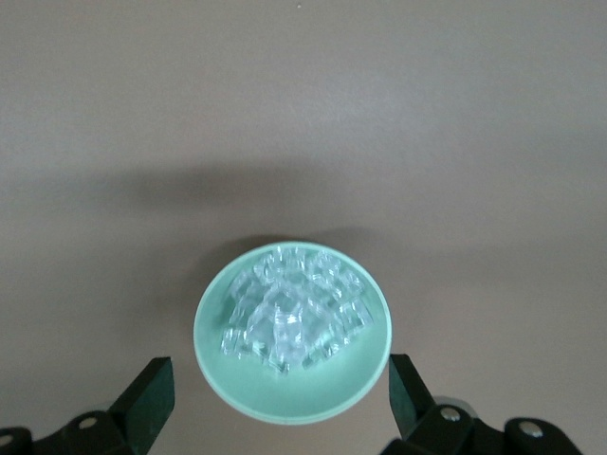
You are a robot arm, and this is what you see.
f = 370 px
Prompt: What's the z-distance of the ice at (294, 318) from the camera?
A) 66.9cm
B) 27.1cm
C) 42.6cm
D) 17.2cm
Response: B)

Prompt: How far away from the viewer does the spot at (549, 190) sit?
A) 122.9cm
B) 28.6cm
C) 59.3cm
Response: B)

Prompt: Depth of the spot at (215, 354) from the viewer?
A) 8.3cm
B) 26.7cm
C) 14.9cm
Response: B)

